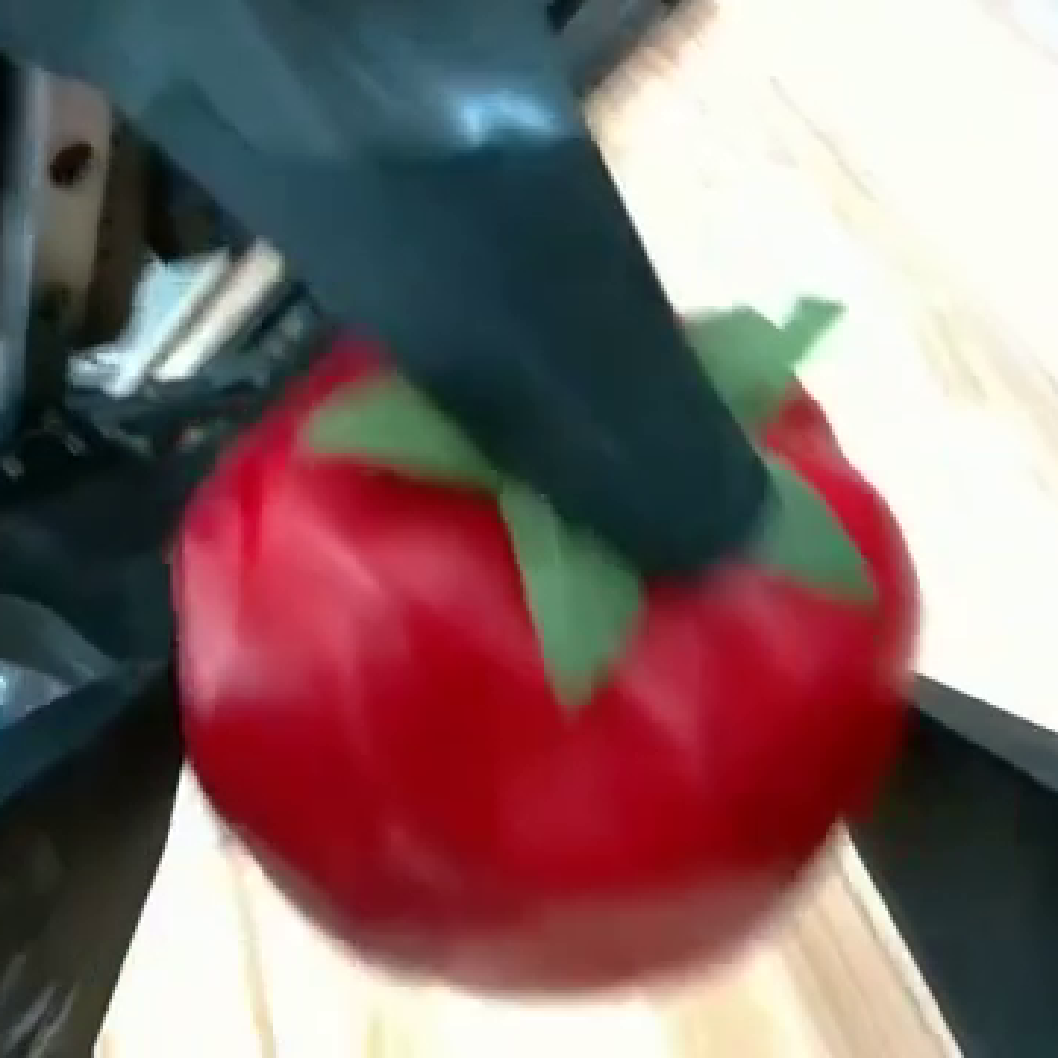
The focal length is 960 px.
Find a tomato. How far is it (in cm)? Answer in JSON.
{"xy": [536, 753], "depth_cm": 7.2}
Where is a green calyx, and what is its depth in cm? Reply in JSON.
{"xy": [380, 427], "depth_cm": 7.5}
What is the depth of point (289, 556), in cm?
7.5
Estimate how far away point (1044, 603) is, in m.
0.26
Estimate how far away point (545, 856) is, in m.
0.07
